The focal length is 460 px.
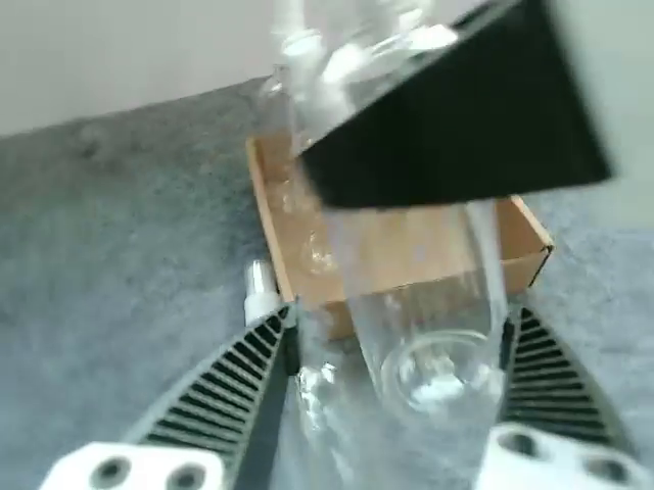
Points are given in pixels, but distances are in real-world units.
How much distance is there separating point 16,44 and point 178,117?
131 millimetres

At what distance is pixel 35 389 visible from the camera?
0.25 meters

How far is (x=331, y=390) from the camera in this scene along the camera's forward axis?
235 millimetres

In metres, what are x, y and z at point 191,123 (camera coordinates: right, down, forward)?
(-0.119, -0.107, 0.411)

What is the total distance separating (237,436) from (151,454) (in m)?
0.01

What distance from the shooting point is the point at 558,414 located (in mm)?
81

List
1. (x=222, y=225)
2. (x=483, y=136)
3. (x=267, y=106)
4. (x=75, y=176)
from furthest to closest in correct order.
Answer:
1. (x=267, y=106)
2. (x=75, y=176)
3. (x=222, y=225)
4. (x=483, y=136)

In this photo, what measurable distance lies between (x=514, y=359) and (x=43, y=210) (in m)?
0.35

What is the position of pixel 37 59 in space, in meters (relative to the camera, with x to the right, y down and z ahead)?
(-0.235, -0.150, 0.376)

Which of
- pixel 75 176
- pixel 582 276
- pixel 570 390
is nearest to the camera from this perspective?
pixel 570 390

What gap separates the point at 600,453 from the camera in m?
0.07

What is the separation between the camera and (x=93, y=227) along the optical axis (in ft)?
1.08

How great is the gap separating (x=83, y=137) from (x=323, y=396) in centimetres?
31.8

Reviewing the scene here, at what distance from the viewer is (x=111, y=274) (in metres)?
0.30

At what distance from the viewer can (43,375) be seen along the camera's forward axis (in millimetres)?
256

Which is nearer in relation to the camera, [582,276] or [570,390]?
[570,390]

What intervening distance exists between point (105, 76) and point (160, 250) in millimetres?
191

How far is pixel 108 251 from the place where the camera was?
31.5cm

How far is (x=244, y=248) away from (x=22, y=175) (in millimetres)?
205

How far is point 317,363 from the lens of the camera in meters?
0.24

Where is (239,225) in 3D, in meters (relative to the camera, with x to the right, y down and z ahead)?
(-0.061, -0.013, 0.327)

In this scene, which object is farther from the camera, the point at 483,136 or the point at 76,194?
the point at 76,194

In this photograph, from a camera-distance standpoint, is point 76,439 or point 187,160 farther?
point 187,160
